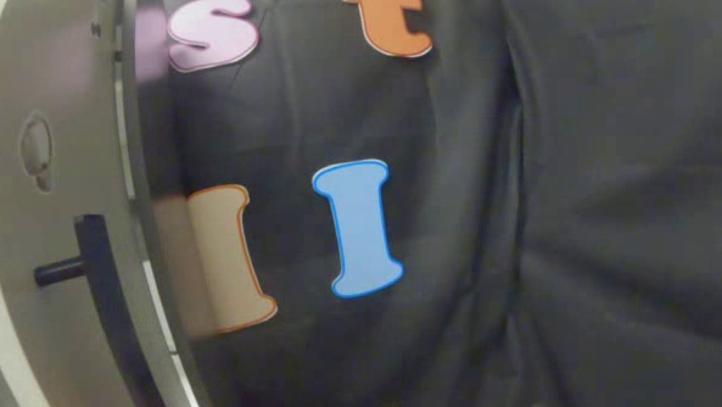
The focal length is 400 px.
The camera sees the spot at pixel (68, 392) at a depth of 10.3 centimeters.
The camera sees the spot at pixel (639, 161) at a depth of 53.7 centimeters.
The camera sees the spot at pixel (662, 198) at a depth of 49.8 centimeters.
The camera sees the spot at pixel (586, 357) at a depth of 60.6 centimeters.
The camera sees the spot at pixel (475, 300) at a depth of 78.1 centimeters.
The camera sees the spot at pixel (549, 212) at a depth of 71.3 centimeters.
